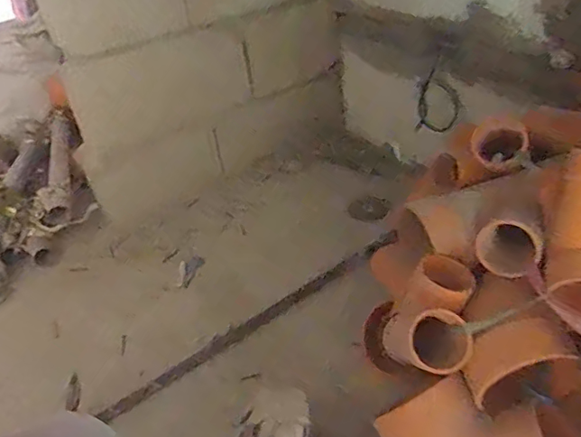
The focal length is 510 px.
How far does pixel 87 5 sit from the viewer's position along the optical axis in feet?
3.175

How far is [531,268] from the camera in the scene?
53.7 cm

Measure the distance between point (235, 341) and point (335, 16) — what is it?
833 millimetres

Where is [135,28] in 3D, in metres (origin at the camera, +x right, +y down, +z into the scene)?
(-0.320, -0.393, 1.054)

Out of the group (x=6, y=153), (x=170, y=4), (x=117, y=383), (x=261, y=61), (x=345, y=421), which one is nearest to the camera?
(x=345, y=421)

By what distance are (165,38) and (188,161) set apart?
0.957ft

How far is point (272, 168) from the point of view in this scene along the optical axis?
1331 millimetres

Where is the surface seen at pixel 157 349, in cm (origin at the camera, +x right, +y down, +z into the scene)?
(-23.7, 23.4, 90.7)

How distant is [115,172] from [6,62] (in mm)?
698

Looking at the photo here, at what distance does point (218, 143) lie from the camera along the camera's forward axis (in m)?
1.276

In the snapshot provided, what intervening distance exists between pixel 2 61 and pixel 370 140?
44.73 inches

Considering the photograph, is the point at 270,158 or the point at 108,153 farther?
the point at 270,158

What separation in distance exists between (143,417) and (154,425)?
0.071 feet

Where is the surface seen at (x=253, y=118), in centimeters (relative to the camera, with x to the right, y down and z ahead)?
(-9.5, -25.4, 129.6)

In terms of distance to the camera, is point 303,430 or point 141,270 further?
point 141,270

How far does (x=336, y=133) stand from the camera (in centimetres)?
137.4

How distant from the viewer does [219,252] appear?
110.8 cm

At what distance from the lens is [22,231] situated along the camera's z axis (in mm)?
1114

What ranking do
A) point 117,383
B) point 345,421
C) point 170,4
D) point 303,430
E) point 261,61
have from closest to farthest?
point 303,430 < point 345,421 < point 117,383 < point 170,4 < point 261,61

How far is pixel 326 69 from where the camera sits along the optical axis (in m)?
1.321

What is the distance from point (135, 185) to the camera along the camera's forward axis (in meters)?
1.193

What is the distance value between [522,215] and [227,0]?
826mm

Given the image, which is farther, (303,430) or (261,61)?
(261,61)
